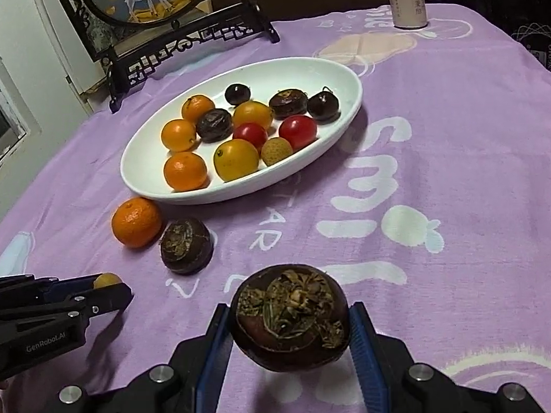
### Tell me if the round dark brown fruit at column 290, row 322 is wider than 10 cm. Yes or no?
no

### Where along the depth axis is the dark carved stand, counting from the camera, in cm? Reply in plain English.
Its depth is about 60.0 cm.

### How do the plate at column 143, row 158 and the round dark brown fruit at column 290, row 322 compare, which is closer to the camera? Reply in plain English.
The closer one is the round dark brown fruit.

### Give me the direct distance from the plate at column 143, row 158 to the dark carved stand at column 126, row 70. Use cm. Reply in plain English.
It's about 45.1 cm.

